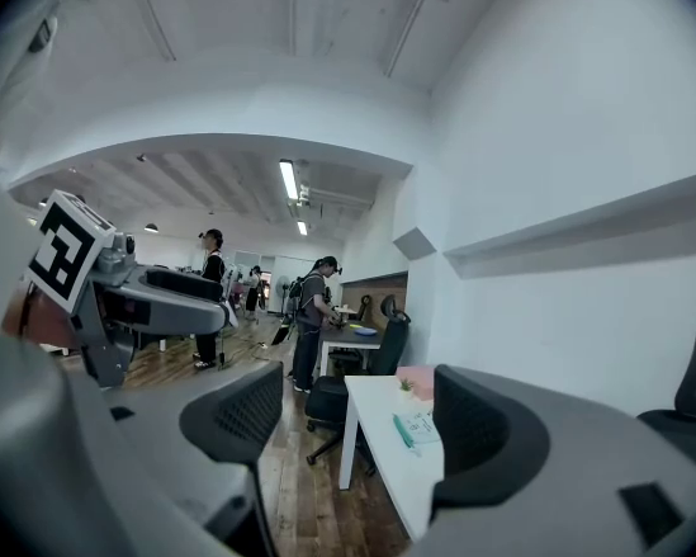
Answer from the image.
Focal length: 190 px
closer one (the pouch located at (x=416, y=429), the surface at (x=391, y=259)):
the pouch located at (x=416, y=429)
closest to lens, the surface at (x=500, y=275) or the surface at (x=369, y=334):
the surface at (x=500, y=275)
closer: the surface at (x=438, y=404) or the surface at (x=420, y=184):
the surface at (x=438, y=404)
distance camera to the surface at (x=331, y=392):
97.9 cm
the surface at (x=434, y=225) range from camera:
110.3 cm
